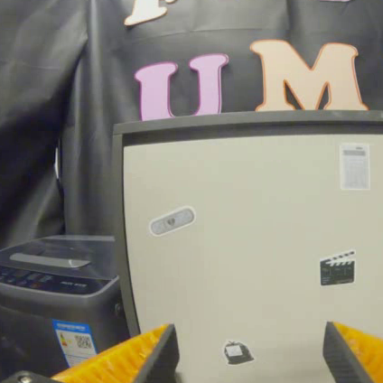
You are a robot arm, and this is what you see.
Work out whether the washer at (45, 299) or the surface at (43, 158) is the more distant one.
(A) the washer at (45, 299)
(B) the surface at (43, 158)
B
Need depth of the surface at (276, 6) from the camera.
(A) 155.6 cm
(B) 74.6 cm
B
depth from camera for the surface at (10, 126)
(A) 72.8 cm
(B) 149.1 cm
A
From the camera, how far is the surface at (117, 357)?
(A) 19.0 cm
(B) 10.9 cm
B
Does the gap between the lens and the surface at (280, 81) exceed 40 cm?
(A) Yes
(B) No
A
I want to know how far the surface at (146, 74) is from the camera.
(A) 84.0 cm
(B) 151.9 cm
A
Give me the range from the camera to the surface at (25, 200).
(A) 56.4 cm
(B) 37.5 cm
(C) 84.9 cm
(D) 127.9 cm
C
